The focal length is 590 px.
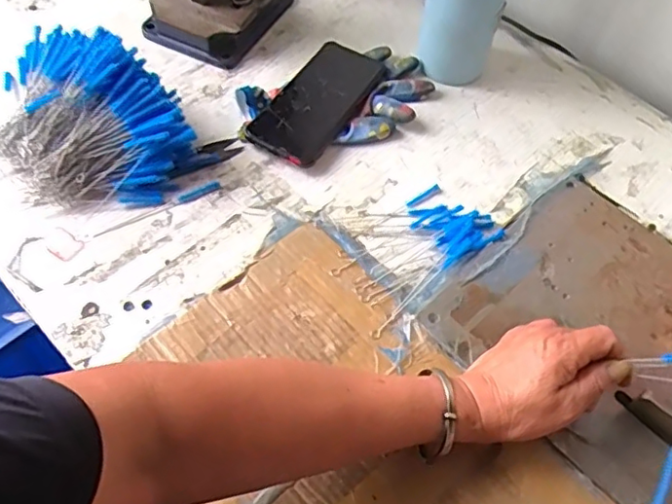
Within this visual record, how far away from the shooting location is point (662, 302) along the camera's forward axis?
19.20 inches

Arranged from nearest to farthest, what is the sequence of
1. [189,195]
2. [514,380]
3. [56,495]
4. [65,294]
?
[56,495]
[514,380]
[65,294]
[189,195]

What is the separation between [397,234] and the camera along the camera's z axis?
0.528 m

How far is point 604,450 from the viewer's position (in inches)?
16.84

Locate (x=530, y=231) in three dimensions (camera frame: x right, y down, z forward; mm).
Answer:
(176, -19, 522)

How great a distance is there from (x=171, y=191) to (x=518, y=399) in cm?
35.4

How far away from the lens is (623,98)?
0.627 meters

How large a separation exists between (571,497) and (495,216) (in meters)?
0.245

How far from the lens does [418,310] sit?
488 millimetres

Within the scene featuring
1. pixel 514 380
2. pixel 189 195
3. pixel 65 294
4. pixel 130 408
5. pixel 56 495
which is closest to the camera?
pixel 56 495

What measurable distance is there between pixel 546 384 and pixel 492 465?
82 millimetres

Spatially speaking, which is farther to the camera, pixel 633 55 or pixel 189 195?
pixel 633 55

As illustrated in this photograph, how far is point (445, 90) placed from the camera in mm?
626

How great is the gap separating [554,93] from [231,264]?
1.298 ft

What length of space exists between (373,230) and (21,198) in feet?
1.013

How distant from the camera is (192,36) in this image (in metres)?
0.616

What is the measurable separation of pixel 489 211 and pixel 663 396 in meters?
0.214

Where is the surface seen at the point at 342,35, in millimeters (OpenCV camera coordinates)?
(8, -249, 675)

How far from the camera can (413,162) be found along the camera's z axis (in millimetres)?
578

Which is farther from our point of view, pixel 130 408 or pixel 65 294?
pixel 65 294

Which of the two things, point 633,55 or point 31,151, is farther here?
point 633,55

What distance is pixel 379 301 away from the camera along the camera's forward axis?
493 mm

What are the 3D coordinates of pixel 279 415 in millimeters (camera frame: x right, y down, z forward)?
(-32, 93, 341)
